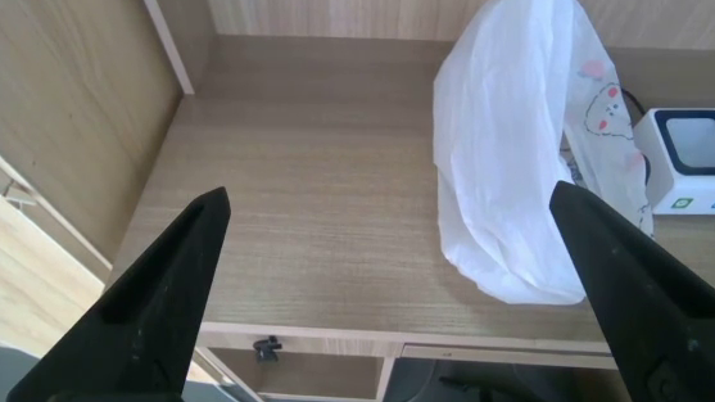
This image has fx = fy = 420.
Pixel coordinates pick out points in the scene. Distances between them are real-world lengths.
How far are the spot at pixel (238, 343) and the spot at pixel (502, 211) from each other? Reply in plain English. About 30.7 centimeters.
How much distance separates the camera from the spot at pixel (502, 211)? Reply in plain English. Looks like 36.3 centimeters.
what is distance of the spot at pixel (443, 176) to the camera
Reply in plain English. The depth is 46.5 centimeters.
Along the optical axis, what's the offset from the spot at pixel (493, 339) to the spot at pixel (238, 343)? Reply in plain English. 6.8 centimeters more distance.
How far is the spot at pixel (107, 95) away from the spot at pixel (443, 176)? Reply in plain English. approx 36.5 centimeters
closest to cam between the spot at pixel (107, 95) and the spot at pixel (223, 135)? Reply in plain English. Looks like the spot at pixel (107, 95).
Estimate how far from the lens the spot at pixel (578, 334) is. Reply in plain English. About 39.0 centimeters from the camera.
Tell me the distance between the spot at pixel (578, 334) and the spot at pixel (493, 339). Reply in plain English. About 7.9 centimeters apart.
